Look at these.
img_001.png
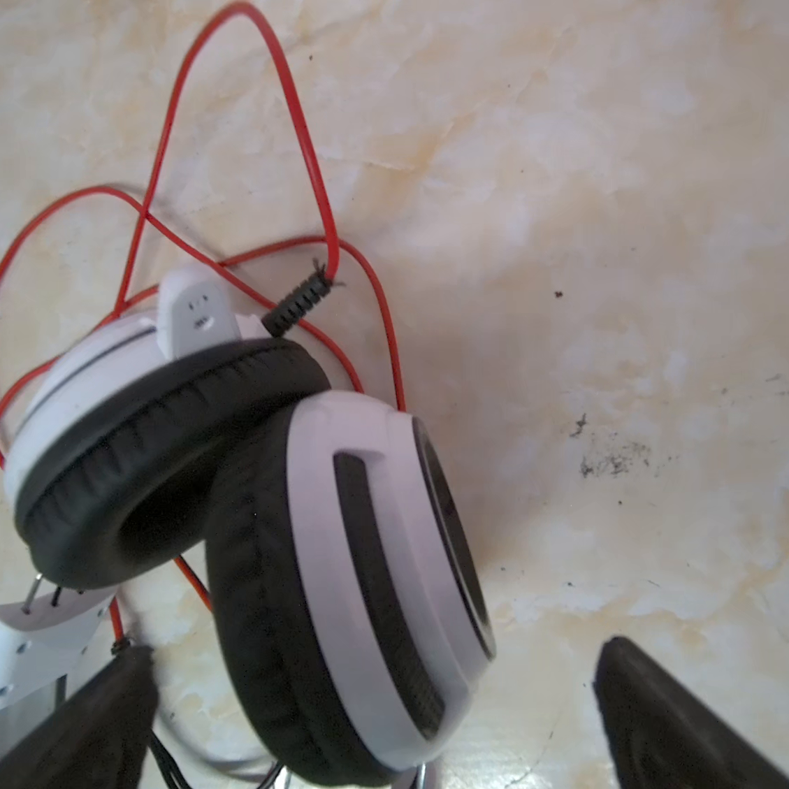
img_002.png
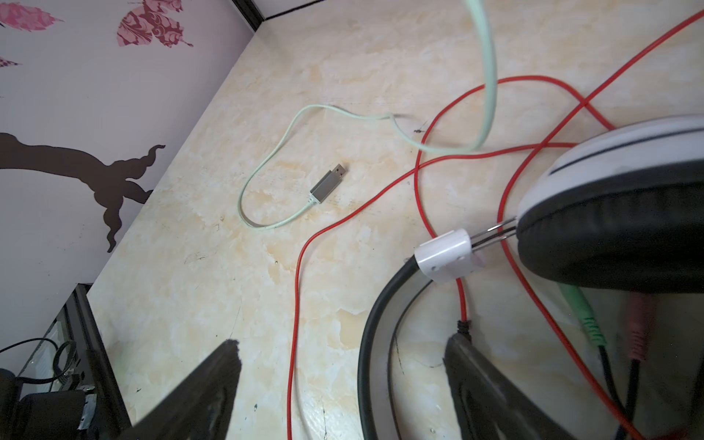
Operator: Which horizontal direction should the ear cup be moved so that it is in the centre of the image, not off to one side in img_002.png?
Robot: Left
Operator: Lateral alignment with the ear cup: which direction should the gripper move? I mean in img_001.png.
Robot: Left
